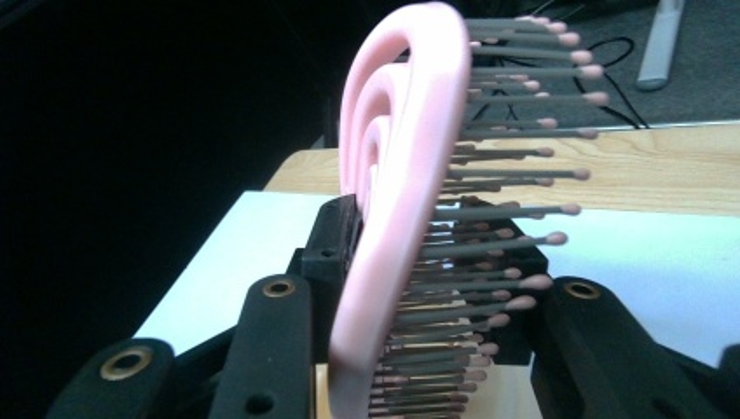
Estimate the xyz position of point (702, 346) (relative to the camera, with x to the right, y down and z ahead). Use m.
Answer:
(0.156, 0.064, 0.177)

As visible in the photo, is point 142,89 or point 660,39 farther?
point 660,39

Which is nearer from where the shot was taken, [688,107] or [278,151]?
[688,107]

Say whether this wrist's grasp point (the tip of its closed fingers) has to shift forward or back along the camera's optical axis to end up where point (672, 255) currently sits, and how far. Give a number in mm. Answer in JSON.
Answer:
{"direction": "forward", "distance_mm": 95}

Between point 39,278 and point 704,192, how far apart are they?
1.120m

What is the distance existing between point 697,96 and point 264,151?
1253 mm

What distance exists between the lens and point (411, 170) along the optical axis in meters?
0.057

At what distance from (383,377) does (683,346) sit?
0.180 metres

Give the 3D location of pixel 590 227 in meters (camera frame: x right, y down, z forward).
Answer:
(0.142, 0.012, 0.241)

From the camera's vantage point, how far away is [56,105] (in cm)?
82.9

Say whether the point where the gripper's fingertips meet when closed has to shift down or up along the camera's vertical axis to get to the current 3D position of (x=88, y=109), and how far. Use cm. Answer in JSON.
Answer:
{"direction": "up", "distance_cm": 23.8}

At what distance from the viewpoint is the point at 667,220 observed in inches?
8.68

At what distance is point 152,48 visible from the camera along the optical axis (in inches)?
38.06

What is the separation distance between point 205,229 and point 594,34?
59.17 inches

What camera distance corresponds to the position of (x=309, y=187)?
0.471m

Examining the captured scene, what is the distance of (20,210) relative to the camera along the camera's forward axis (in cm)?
79.7

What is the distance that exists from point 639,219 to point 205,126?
109.7cm

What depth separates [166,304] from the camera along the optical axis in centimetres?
43.2

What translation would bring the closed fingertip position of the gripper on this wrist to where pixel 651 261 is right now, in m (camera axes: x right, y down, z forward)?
(0.150, 0.023, 0.099)

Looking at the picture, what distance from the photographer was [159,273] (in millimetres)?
1017

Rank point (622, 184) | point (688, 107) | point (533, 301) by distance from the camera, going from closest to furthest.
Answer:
point (533, 301) → point (622, 184) → point (688, 107)

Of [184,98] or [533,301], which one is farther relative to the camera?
[184,98]

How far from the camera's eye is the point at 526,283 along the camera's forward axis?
7.4 cm

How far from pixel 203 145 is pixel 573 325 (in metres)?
1.165

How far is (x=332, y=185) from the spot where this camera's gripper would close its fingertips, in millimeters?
341

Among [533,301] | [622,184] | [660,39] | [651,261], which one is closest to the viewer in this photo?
[533,301]

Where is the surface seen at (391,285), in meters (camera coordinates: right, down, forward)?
(0.004, 0.012, 0.061)
